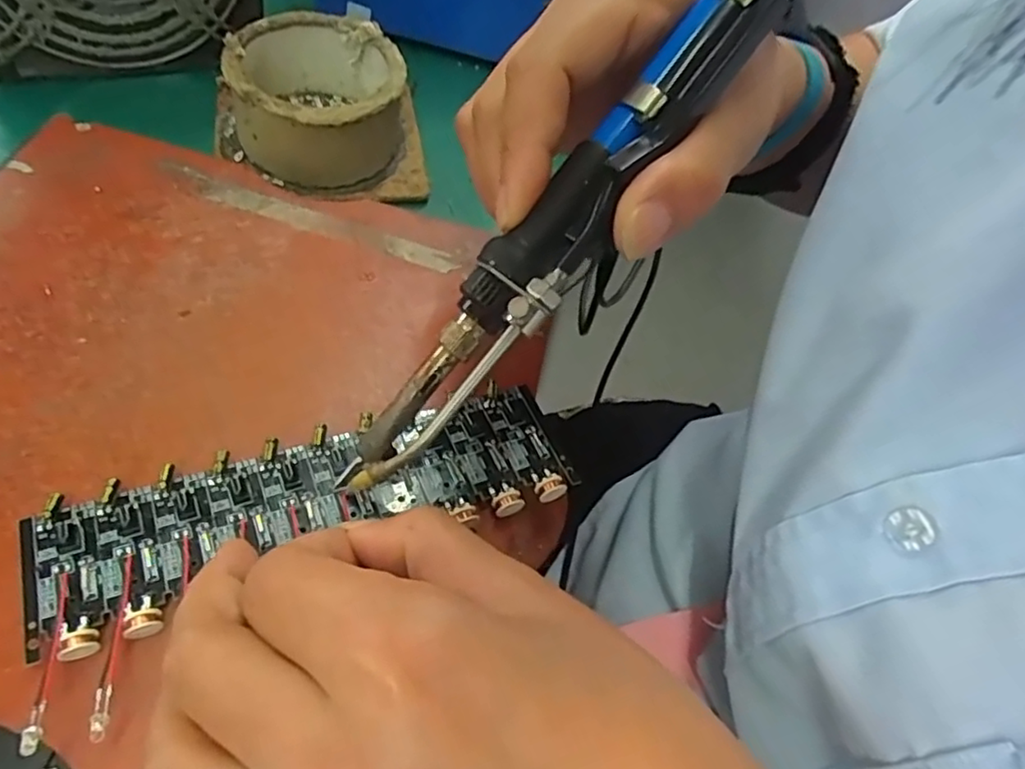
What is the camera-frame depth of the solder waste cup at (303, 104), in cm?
33.3
